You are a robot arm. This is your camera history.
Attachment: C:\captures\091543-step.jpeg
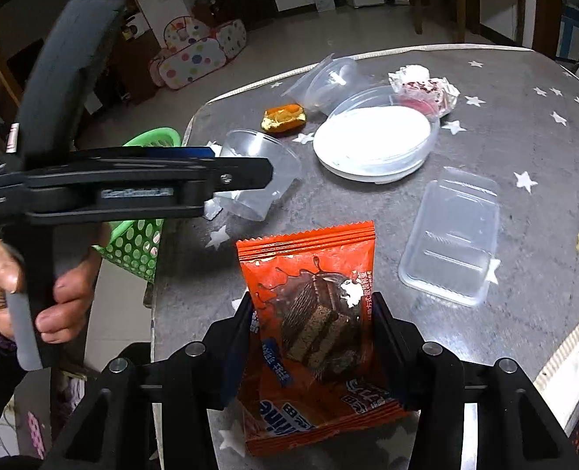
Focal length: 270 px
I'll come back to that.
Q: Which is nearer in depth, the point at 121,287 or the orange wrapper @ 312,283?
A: The orange wrapper @ 312,283 is the nearer one.
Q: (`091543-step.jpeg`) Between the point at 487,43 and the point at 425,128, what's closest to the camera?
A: The point at 425,128 is nearer.
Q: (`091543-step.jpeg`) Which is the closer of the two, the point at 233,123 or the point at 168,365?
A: The point at 168,365, I think.
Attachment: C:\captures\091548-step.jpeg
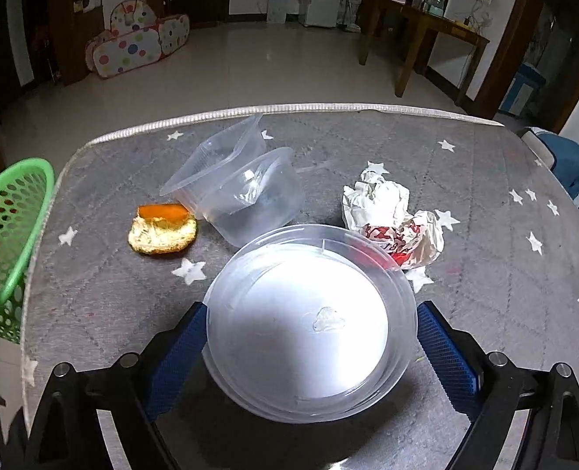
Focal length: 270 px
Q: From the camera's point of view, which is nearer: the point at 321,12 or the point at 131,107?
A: The closer one is the point at 131,107.
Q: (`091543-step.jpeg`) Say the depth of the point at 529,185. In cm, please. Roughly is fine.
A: The camera is 16 centimeters from the point at 529,185.
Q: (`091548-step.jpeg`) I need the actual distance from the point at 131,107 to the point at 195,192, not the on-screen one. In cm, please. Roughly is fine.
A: Straight line: 199 centimeters.
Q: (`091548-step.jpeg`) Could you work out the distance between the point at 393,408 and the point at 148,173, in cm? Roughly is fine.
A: Approximately 25 centimeters.
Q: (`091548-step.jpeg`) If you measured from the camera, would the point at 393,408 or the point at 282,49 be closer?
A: the point at 393,408
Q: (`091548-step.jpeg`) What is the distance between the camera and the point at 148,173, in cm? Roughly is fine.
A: It's roughly 21 centimeters from the lens.
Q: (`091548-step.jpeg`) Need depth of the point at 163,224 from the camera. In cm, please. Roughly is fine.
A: About 16 centimeters from the camera.
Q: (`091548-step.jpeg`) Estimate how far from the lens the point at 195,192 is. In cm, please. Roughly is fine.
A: Maybe 14 centimeters.
